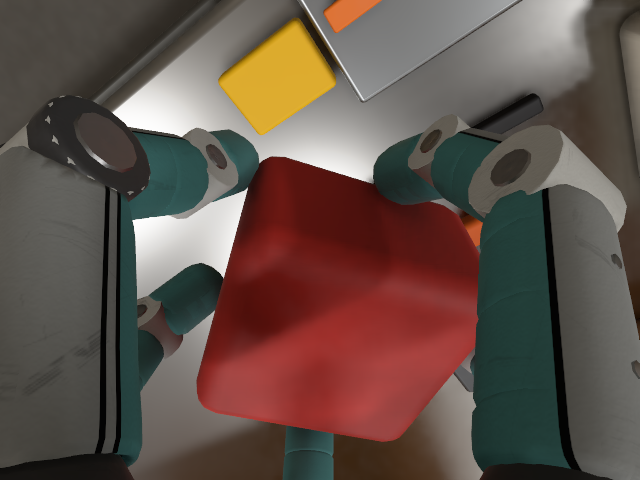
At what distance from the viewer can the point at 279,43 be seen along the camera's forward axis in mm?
270

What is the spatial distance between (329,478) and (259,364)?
6.2 cm

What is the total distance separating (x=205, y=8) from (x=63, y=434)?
358mm

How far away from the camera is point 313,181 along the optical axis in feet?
0.38

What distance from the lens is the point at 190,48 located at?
289mm

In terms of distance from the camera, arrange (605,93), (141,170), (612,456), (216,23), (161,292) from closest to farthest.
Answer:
(612,456), (141,170), (161,292), (216,23), (605,93)

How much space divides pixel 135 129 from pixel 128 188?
19 millimetres

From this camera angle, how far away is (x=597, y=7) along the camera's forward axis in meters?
0.27

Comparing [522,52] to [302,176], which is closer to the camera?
[302,176]

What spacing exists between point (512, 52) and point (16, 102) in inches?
52.98

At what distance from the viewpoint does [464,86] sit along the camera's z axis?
0.30 meters

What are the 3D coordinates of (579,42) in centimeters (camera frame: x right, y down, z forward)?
(18.0, -13.7, 28.5)

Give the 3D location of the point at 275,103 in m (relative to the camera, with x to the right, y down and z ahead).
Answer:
(-0.032, -0.097, 0.293)

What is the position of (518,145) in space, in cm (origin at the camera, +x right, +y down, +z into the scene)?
(3.4, -1.6, 7.0)

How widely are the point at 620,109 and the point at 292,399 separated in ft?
1.11

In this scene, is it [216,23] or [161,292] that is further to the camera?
[216,23]

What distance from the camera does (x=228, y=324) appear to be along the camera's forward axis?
0.10 m

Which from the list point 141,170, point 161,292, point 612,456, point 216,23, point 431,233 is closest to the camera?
point 612,456

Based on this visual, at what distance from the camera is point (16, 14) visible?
3.388 feet

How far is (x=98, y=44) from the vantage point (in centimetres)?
107.2

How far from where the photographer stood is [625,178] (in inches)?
13.62

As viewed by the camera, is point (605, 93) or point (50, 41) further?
point (50, 41)

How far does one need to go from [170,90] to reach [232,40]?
61 millimetres
